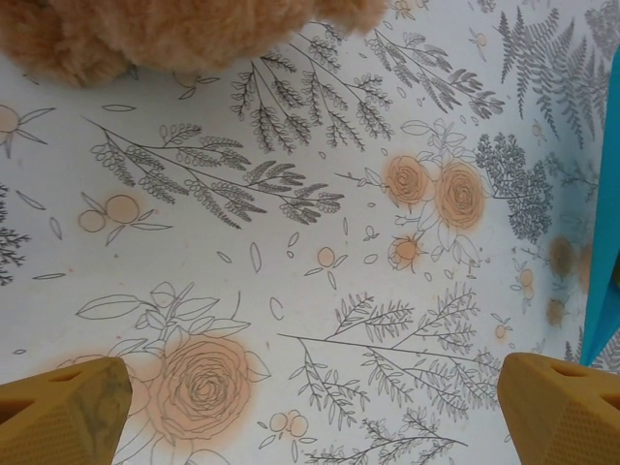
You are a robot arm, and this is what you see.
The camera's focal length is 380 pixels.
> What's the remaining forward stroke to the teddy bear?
Close to 64 mm.
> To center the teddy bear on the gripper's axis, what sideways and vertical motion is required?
Shift it 77 mm to the left and 75 mm up.
